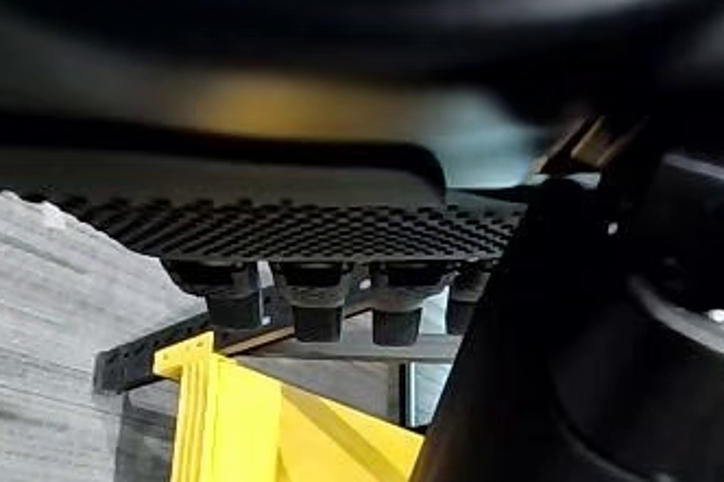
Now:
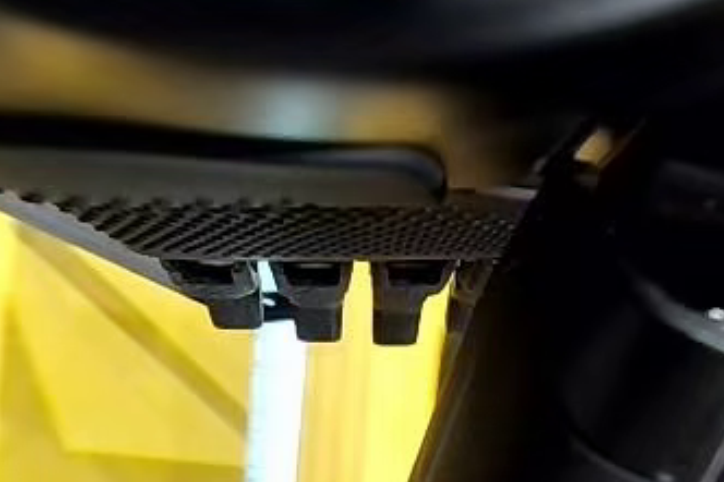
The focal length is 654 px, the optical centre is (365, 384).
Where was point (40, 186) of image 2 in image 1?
on the gripper
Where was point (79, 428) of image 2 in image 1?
out of view
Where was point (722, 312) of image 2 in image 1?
on the gripper
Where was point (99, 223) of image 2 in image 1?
on the gripper
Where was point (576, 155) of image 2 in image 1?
on the gripper
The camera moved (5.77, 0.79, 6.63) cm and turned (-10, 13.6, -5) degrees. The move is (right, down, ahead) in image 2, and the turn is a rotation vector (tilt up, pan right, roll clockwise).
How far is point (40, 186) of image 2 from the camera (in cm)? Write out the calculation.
In image 1: it moves with the camera, so can't triangulate
Estimated depth ≈ 6.8 cm
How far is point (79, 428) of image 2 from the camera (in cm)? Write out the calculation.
In image 1: out of view, so can't triangulate
Estimated depth ≈ 62.3 cm
